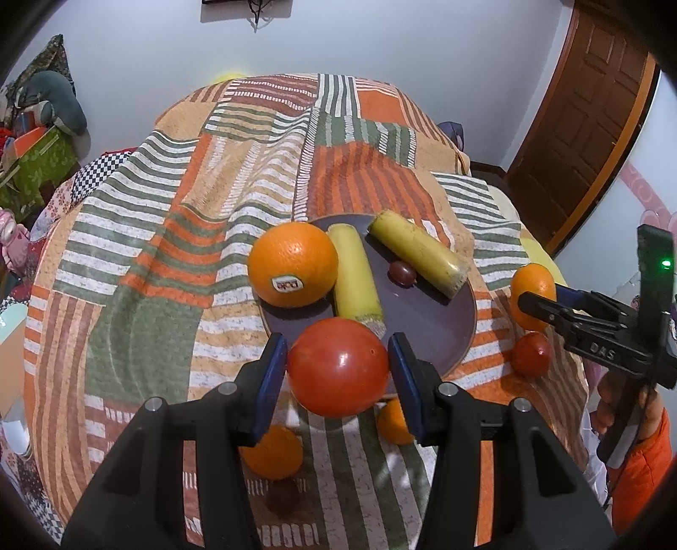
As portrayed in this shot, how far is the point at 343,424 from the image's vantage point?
0.157 metres

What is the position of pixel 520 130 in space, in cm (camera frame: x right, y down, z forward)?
(148.1, -116.8, 150.9)

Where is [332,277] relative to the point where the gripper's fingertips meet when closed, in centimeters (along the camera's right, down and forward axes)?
(-0.5, -3.1, 5.4)

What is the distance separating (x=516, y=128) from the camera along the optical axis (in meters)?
1.512

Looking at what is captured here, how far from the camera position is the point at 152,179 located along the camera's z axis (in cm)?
27.1

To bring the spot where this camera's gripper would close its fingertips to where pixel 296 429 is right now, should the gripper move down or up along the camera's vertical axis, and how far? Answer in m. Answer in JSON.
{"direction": "down", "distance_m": 0.070}

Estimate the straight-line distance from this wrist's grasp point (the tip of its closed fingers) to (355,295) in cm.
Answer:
6.3

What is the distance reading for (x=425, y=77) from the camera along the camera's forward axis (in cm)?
111.9

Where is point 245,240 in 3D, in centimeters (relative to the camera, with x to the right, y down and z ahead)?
(-8.9, -3.1, 23.4)

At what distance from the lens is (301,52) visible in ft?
2.924

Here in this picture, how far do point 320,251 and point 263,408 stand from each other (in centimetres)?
11.6

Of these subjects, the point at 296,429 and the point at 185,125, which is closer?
the point at 296,429

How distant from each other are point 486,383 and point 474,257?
0.537 feet

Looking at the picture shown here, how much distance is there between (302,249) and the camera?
0.168 m

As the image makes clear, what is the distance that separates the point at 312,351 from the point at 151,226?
262 mm

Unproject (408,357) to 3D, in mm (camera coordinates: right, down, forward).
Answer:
(26, 33, 94)

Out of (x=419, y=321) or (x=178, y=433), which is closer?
(x=178, y=433)

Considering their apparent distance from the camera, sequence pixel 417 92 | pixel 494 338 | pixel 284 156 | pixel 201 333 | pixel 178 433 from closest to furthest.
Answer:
pixel 178 433
pixel 201 333
pixel 494 338
pixel 284 156
pixel 417 92

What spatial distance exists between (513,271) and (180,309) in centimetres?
37.9

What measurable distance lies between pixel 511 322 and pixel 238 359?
0.886 feet

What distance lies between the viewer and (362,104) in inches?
19.49

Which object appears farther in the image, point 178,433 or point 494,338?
point 494,338

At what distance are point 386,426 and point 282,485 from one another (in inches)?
3.10

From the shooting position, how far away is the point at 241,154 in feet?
1.107

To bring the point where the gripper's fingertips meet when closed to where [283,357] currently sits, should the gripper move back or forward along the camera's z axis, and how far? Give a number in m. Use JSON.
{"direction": "back", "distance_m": 0.024}

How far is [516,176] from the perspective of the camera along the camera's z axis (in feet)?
5.557

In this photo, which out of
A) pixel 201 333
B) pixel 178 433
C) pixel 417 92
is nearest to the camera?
pixel 178 433
